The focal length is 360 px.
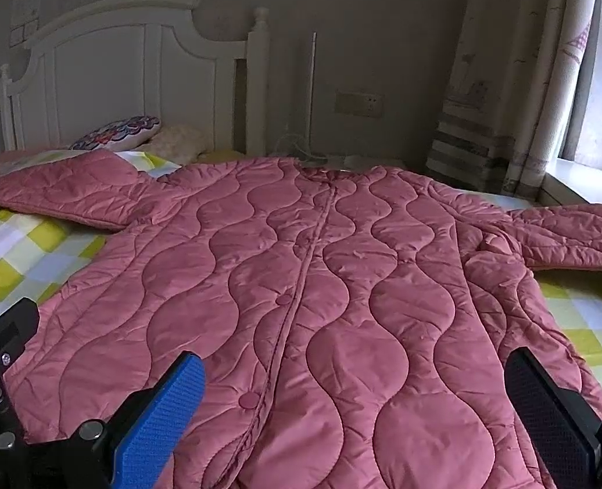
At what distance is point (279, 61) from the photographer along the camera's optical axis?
3.767ft

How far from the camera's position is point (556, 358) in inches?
7.37

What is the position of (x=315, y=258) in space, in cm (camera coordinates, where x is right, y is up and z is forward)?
(1.2, -1.2, 30.1)

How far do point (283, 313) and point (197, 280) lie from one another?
81 mm

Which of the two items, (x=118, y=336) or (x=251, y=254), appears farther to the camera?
(x=251, y=254)

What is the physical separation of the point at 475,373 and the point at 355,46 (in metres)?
1.185

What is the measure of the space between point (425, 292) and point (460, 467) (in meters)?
0.143

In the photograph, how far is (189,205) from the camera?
406 millimetres

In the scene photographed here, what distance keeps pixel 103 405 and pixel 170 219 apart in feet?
0.782

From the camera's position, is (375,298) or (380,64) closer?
(375,298)

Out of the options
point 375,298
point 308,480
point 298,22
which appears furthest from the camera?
point 298,22

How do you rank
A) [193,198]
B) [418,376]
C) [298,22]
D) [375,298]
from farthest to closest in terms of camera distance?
[298,22]
[193,198]
[375,298]
[418,376]

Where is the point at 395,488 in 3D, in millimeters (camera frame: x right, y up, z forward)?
(38, -109, 129)

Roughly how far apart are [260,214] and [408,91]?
0.996 m

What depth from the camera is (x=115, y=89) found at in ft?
4.069

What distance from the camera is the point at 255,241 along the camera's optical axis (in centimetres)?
32.8

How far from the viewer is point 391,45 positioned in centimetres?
107.1

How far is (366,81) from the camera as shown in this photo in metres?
1.147

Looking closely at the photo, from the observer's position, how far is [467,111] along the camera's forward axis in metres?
0.894

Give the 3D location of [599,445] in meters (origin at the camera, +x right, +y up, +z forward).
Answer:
(0.061, -0.043, 0.047)

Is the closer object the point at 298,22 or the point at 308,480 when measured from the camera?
the point at 308,480

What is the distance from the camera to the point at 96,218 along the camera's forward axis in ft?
1.360

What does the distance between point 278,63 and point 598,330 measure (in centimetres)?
121.3
